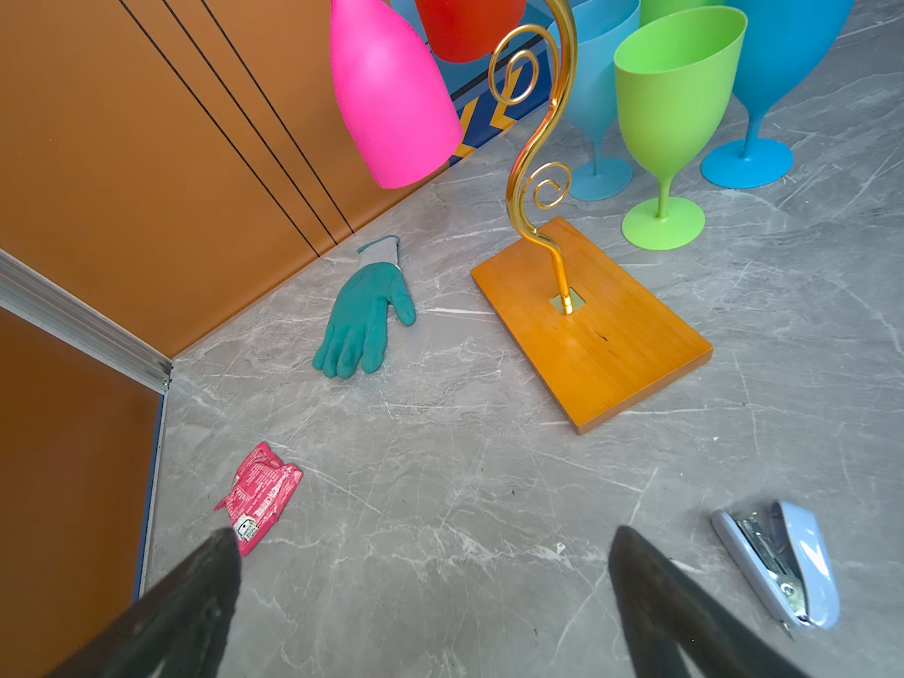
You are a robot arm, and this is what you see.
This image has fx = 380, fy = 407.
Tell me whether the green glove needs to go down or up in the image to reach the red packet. down
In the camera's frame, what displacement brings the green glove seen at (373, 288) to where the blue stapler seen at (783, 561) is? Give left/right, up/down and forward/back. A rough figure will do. right by 11in, down by 7in, back by 11in
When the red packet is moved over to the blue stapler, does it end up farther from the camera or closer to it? closer
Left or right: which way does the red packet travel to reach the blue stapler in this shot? right
